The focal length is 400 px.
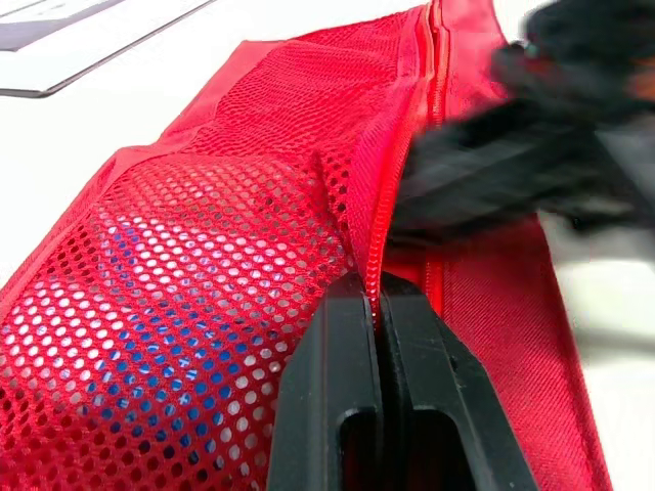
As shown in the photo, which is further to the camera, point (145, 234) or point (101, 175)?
point (101, 175)

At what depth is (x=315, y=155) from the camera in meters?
0.140

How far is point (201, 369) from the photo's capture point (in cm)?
8.9

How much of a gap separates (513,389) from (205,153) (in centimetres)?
13.9

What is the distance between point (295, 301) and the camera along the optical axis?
0.327ft

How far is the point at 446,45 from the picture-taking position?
221 millimetres

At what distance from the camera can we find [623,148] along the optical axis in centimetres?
9.0

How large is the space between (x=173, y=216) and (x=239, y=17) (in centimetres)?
35.8

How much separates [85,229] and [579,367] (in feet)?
0.489

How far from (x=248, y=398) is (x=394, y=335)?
38 mm

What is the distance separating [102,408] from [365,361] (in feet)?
0.208

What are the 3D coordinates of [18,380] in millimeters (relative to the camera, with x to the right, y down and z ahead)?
(-75, 32, 96)

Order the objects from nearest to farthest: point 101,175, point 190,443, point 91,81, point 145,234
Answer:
point 190,443
point 145,234
point 101,175
point 91,81

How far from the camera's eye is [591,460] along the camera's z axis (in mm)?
88

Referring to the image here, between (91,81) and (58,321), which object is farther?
(91,81)

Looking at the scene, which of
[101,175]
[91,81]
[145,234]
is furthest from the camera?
[91,81]

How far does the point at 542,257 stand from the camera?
0.121m

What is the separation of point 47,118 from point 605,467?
353mm

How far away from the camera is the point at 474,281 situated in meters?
0.116

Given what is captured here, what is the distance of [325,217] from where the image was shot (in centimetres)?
11.7

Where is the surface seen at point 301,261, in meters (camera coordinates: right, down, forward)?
(-0.008, 0.004, 0.107)

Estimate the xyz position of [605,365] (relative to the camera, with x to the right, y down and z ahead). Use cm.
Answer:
(7.7, 3.3, 11.1)
